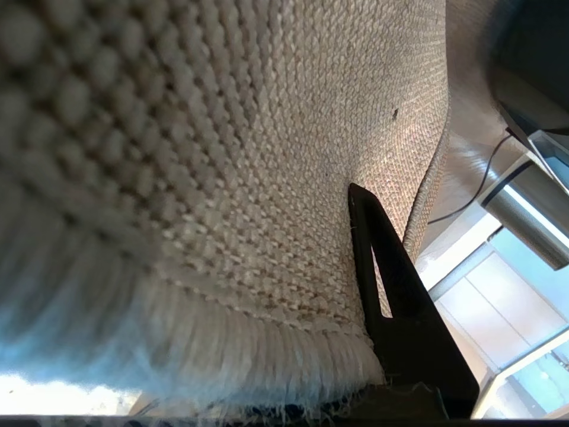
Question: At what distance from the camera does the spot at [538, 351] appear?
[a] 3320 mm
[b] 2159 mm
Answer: b

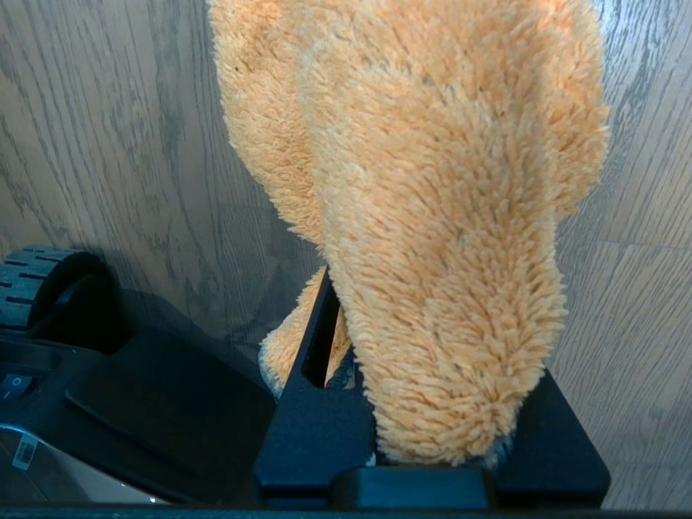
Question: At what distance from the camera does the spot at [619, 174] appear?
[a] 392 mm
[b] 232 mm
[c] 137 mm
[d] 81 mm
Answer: a

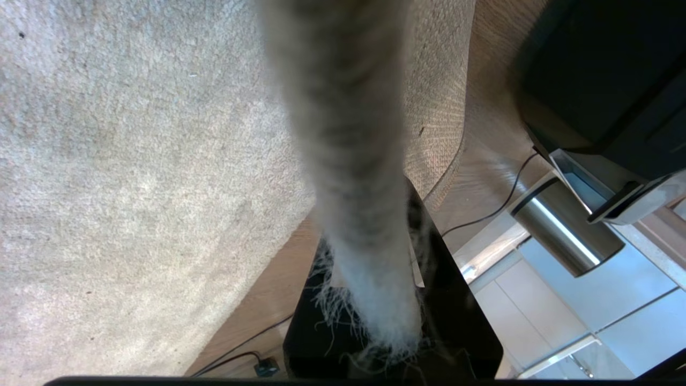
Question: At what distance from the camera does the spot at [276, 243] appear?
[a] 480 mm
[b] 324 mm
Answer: a

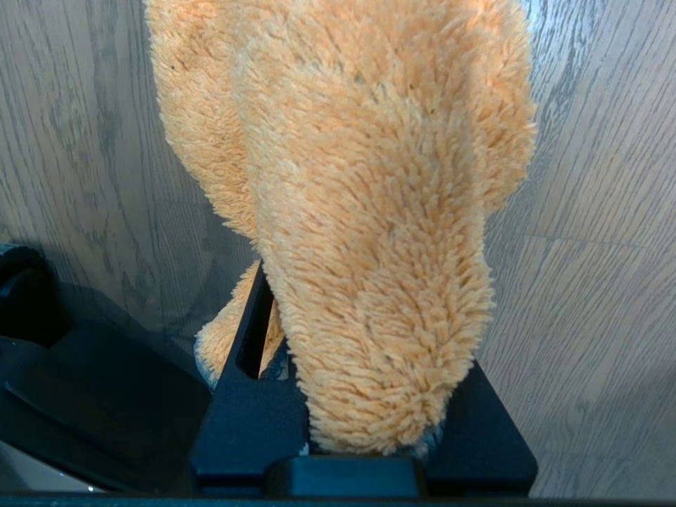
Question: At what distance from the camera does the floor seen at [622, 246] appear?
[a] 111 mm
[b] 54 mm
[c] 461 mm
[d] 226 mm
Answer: c

